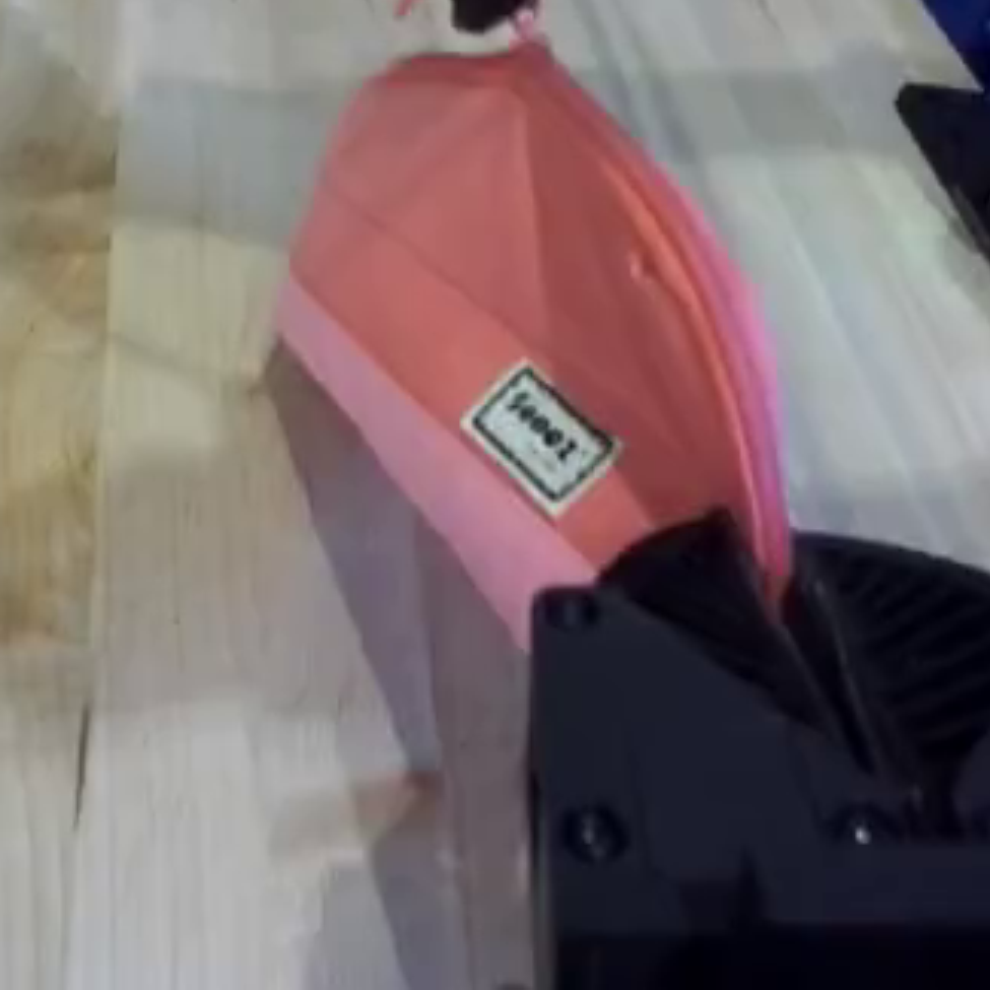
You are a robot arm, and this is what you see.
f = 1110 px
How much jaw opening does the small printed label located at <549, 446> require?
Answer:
1.8 centimeters
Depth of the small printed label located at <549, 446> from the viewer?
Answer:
22.0 centimeters
